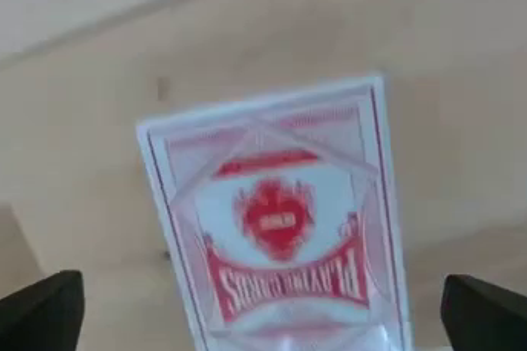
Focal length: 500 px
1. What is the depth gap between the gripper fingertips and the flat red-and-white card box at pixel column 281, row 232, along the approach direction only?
53 mm along the approach axis.
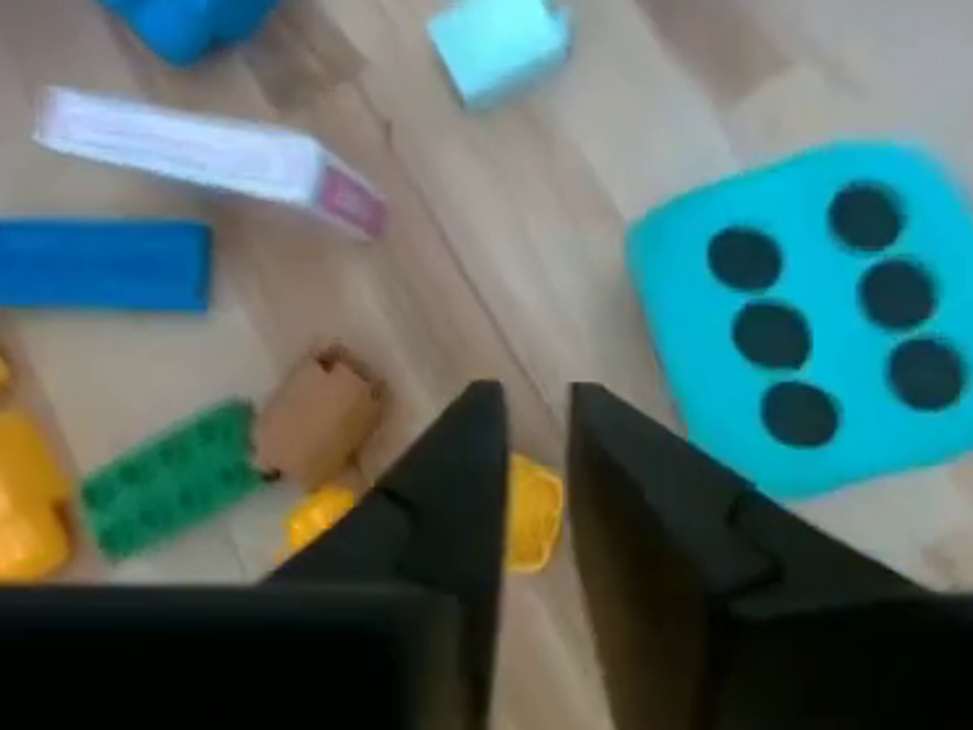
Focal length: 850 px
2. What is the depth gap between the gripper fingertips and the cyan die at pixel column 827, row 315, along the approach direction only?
85 mm along the approach axis.
